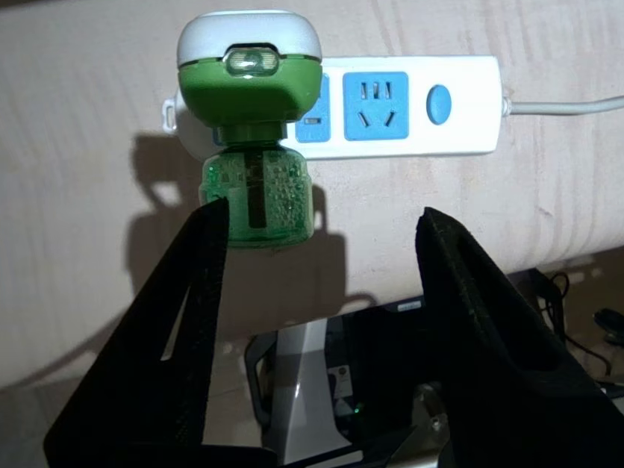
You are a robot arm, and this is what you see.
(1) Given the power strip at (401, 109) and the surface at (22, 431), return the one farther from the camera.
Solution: The surface at (22, 431)
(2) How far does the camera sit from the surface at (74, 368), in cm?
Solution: 27.5 centimeters
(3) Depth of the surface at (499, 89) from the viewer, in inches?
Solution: 10.5 inches
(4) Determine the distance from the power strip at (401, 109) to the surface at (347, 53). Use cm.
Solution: 4.9 centimeters
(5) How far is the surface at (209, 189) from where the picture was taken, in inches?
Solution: 5.8 inches
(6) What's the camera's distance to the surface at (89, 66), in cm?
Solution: 25.0 centimeters
